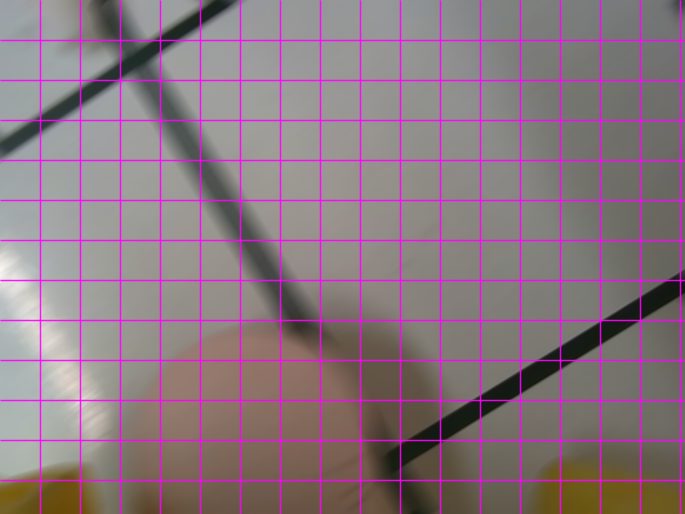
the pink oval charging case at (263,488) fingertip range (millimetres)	11
